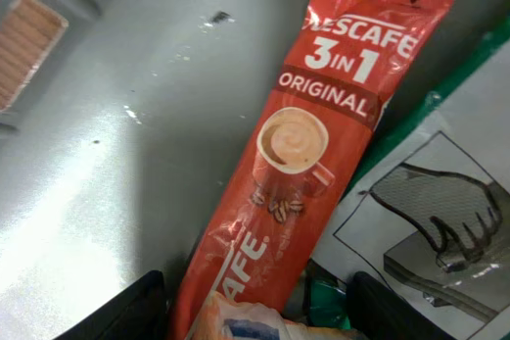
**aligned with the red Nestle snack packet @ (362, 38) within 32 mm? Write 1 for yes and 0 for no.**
0

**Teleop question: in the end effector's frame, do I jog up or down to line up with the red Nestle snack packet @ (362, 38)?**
Move the gripper up.

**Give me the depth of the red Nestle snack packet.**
Looks like 76 mm.

